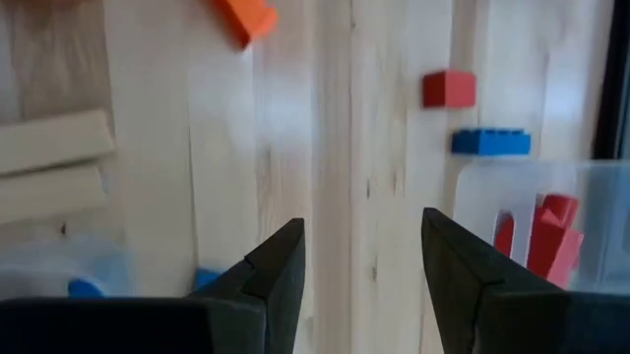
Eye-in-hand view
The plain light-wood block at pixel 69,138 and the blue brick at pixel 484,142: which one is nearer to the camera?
The plain light-wood block
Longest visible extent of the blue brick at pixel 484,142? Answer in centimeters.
7.1cm
